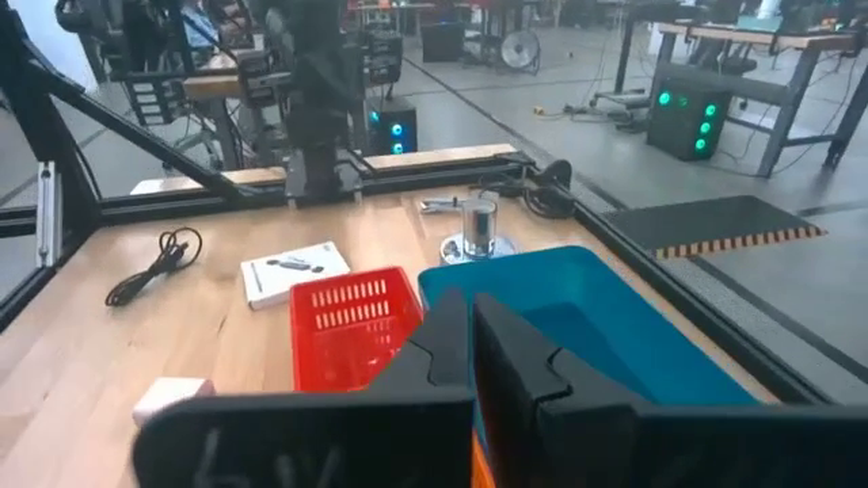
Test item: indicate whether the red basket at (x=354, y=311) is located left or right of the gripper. Left.
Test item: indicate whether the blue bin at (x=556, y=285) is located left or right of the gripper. Right.
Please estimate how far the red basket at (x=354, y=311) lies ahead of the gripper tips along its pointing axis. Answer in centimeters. 30.6 cm.
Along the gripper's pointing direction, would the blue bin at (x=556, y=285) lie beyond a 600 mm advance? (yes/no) No.
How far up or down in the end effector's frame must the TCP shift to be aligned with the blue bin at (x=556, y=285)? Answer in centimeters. 15.5 cm down.
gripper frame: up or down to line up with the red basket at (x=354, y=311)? Down.
